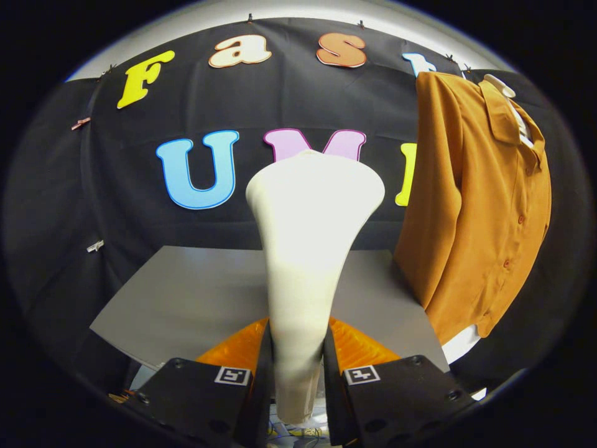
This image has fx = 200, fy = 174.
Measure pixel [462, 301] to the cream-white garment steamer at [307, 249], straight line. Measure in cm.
32.3
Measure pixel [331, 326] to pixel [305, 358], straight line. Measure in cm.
3.0
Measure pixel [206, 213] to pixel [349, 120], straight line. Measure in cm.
63.7
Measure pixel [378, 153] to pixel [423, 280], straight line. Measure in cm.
59.5
